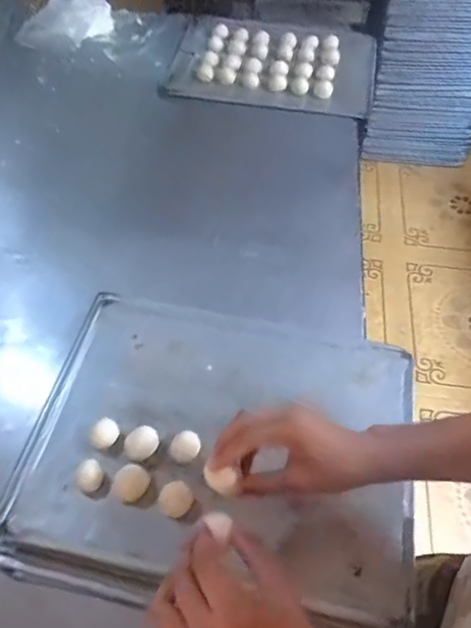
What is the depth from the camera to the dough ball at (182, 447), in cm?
59.3
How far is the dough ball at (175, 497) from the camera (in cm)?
55.0
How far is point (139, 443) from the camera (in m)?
0.582
